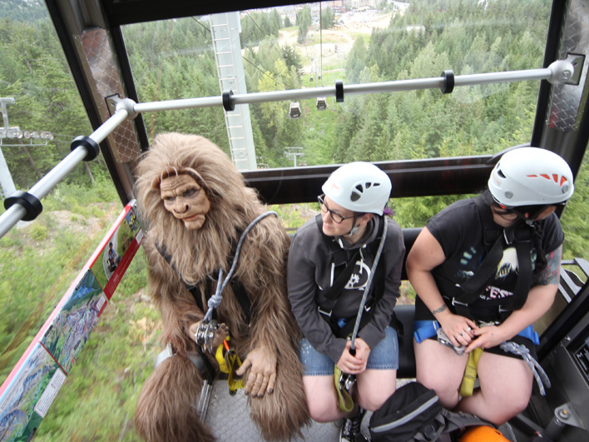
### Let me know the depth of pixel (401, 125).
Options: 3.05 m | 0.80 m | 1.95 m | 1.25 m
1.95 m

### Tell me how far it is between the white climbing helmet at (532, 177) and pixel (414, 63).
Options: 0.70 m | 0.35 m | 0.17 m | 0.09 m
0.70 m

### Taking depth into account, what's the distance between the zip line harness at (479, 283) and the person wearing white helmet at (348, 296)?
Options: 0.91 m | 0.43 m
0.43 m

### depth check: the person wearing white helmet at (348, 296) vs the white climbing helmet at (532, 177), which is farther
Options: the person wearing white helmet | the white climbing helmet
the person wearing white helmet

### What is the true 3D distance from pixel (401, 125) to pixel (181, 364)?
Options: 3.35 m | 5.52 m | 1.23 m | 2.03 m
1.23 m

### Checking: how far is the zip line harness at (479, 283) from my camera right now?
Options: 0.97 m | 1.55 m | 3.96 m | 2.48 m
1.55 m

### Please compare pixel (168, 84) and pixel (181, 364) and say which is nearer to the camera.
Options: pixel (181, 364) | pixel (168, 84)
pixel (181, 364)

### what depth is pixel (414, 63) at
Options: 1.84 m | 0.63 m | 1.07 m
1.84 m

